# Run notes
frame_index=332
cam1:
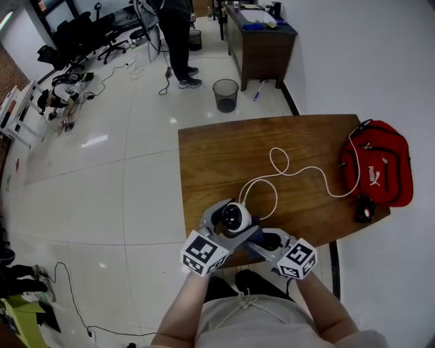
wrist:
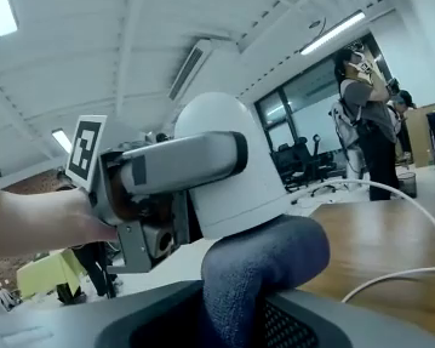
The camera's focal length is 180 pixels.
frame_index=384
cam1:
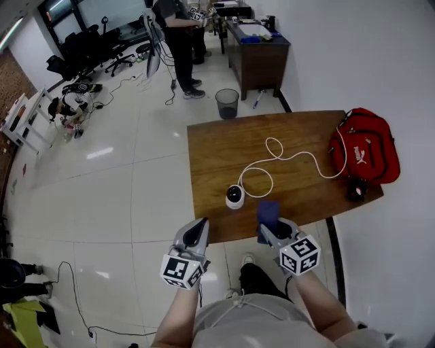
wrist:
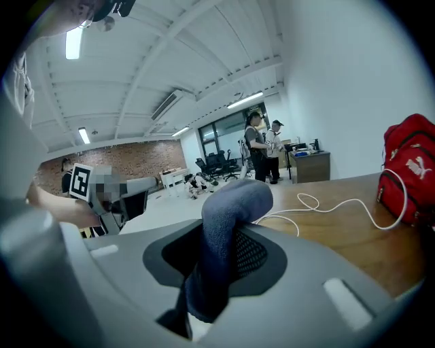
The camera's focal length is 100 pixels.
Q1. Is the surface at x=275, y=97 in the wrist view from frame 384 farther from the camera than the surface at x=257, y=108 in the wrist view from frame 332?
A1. No.

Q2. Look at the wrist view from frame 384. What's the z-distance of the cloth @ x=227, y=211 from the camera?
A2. ~0.08 meters.

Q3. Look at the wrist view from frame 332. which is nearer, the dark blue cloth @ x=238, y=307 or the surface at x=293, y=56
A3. The dark blue cloth @ x=238, y=307.

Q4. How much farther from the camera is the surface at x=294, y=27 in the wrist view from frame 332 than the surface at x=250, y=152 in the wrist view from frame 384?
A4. 0.87 meters.

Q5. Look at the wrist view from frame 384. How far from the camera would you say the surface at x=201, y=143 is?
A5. ~5.22 meters.

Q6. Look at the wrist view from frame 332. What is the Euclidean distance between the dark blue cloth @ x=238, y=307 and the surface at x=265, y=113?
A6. ~5.39 meters.

